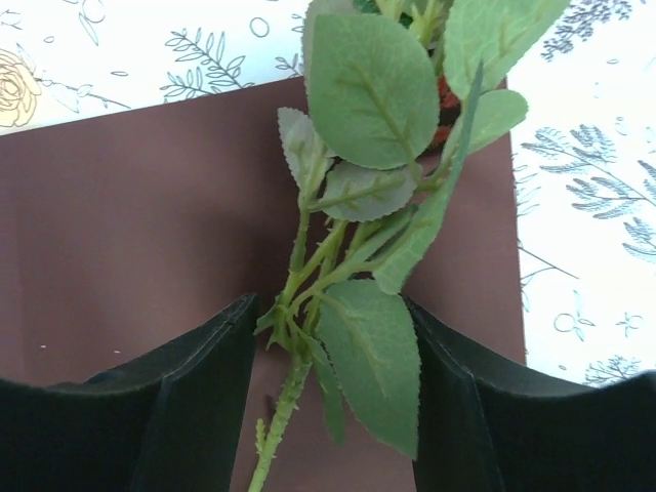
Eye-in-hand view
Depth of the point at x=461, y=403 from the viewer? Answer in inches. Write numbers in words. three inches
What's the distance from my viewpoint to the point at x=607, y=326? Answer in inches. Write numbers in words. six inches
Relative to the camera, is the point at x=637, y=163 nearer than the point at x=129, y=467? no
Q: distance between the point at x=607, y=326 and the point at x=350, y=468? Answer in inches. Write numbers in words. five inches
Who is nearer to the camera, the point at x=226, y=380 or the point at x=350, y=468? the point at x=226, y=380
